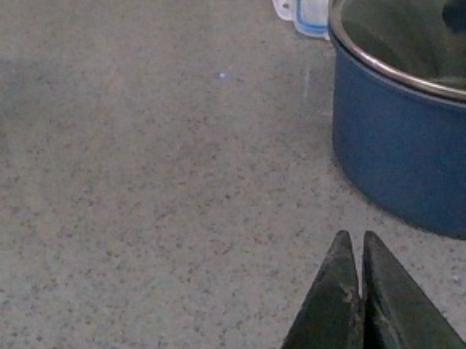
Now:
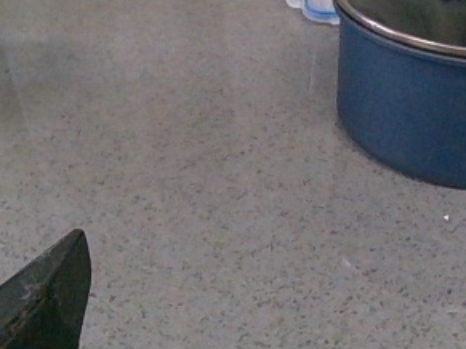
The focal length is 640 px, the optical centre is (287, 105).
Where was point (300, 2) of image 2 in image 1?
[292, 13]
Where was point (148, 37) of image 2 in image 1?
[126, 54]
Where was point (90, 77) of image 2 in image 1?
[62, 103]
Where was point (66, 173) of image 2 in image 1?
[30, 223]
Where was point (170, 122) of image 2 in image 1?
[148, 158]
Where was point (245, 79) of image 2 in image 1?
[232, 104]
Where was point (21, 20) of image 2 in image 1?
out of view
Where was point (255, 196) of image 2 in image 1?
[241, 251]
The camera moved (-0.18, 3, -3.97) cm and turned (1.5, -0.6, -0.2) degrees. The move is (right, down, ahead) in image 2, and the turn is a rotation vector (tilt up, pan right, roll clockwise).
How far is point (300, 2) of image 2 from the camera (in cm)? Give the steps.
Match in image 1: (292, 13)
Lens distortion: small
With the camera's turn undone = (292, 13) rotated by (-1.5, 0.6, 0.2) degrees = (299, 30)
Disparity in y = 30 − 2 = 28 px
Pixels from centre = 30 − 105 = -75 px
Depth = (focal length × move down − pixels from centre × move ahead) ÷ disparity = (640 × 3 − (-75) × (-3.97)) ÷ 28 = (1920 − 297.75) ÷ 28 = 1622.25 ÷ 28 = 57.9 cm
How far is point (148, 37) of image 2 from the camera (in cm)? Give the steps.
Match in image 1: (126, 54)
Lens distortion: small
With the camera's turn undone = (126, 54) rotated by (-1.5, 0.6, 0.2) degrees = (134, 70)
Disparity in y = 70 − 37 = 33 px
Pixels from centre = 70 − 105 = -35 px
Depth = (focal length × move down − pixels from centre × move ahead) ÷ disparity = (640 × 3 − (-35) × (-3.97)) ÷ 33 = (1920 − 138.95) ÷ 33 = 1781.05 ÷ 33 = 54.0 cm
